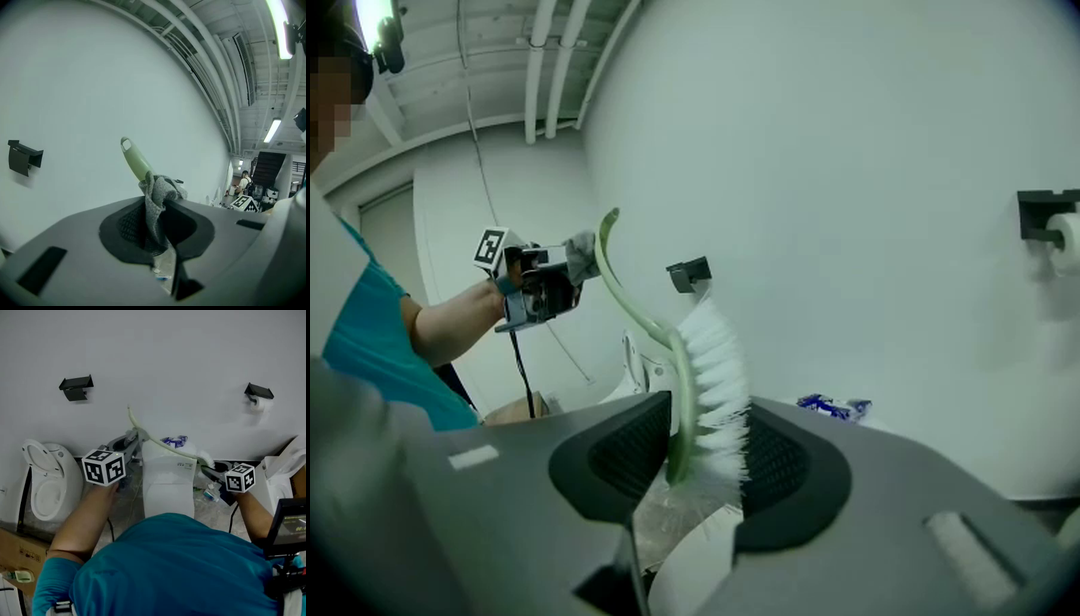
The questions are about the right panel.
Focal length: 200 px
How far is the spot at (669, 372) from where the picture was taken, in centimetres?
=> About 115.0 cm.
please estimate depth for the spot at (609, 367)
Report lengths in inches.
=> About 65.7 in.
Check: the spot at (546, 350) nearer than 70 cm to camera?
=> No.
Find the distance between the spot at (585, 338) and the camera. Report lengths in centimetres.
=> About 155.7 cm.
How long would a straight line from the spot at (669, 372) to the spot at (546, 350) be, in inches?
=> About 40.6 in.
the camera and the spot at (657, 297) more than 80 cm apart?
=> Yes.
